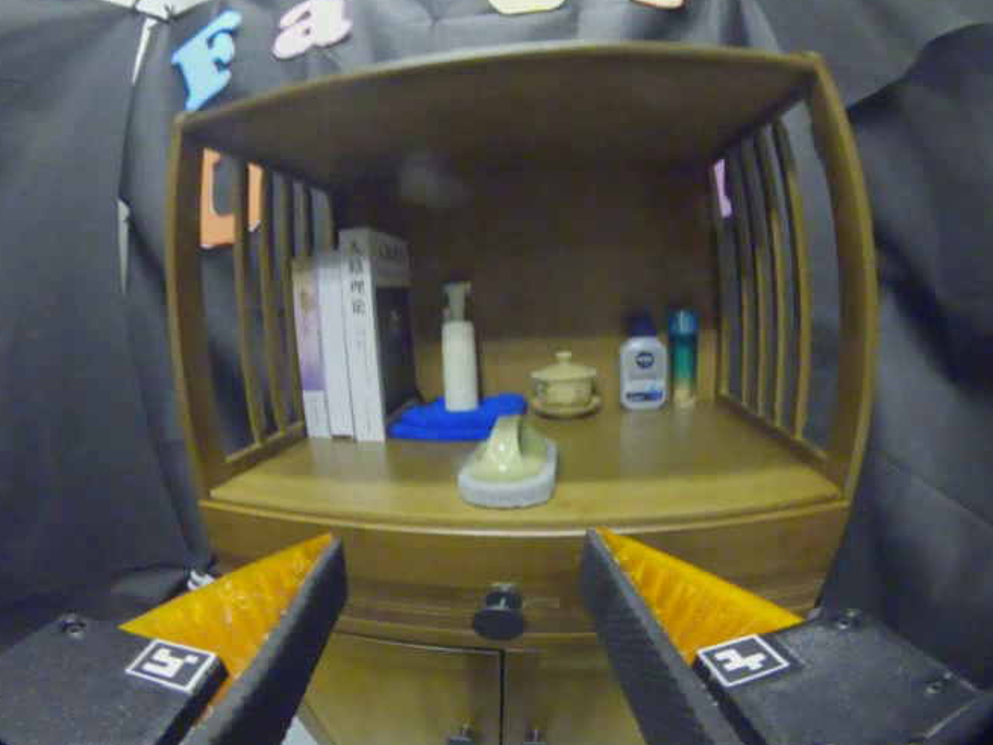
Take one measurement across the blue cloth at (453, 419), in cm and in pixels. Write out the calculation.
Real span ≈ 13.5 cm
Edges: (391, 424), (507, 416)
Apparent span = √((507 - 391)² + (424 - 416)²) = 116 px
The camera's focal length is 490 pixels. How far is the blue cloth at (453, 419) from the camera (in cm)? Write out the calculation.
Distance = focal length · real span / apparent span = 490 · 13.5 / 116 = 57.0 cm
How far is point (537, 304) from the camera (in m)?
0.65
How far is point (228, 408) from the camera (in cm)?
105.1
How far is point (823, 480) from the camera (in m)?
0.30
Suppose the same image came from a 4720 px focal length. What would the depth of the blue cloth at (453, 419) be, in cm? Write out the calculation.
Distance = focal length · real span / apparent span = 4720 · 13.5 / 116 = 549.3 cm
